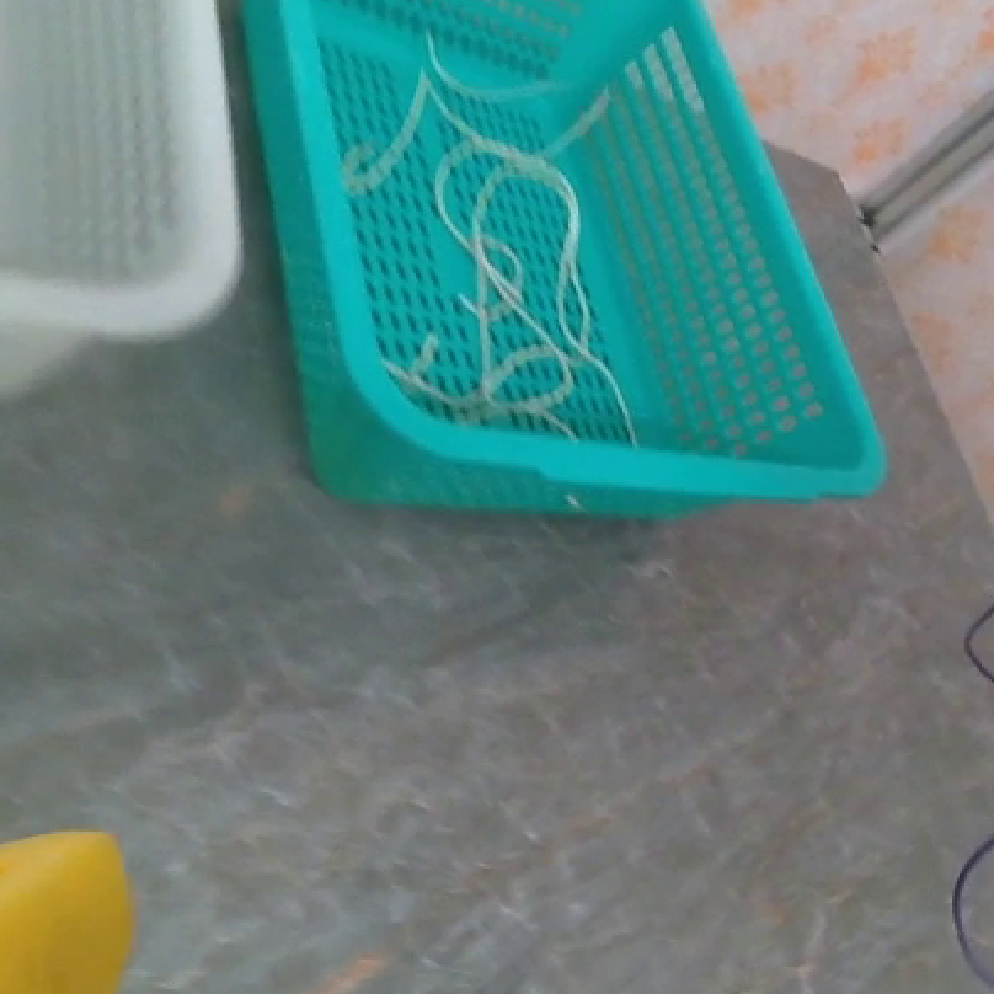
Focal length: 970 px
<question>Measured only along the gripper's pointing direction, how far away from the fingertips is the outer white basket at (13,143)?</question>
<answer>307 millimetres.</answer>
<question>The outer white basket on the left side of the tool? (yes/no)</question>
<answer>Yes.</answer>
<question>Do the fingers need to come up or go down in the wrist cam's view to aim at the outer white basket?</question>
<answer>Up.</answer>
